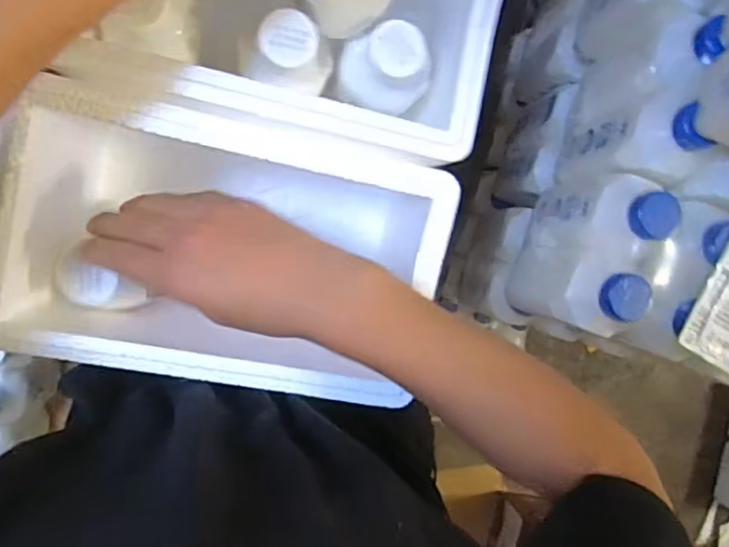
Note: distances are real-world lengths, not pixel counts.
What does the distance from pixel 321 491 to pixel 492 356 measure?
13.6 centimetres

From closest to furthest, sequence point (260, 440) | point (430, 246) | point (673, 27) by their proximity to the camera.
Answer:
point (260, 440) < point (430, 246) < point (673, 27)

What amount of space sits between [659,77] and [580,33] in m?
0.175

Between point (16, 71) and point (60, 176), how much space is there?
0.155m

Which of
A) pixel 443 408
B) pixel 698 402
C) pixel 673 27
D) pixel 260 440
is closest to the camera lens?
pixel 260 440

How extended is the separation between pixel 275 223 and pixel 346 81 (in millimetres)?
163

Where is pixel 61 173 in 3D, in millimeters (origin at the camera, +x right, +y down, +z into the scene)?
(-211, -70, 424)

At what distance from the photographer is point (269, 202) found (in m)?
0.546

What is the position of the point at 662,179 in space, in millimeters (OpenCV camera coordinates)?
(257, -81, 503)

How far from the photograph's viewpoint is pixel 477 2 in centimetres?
40.3

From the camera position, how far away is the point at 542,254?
58.2 centimetres

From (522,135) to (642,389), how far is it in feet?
3.195

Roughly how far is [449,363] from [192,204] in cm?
18.7

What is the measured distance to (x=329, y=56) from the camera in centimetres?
44.2

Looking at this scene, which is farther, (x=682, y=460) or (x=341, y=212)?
(x=682, y=460)

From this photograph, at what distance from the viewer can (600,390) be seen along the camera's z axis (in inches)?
60.24

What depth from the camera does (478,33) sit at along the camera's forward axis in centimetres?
40.5

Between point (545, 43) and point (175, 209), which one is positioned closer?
point (175, 209)

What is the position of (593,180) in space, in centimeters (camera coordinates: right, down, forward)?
(20.6, -8.3, 52.6)

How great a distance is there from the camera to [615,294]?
0.471 metres

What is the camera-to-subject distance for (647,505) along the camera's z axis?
0.326 m

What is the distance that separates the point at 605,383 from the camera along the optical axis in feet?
5.000

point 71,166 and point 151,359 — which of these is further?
point 71,166
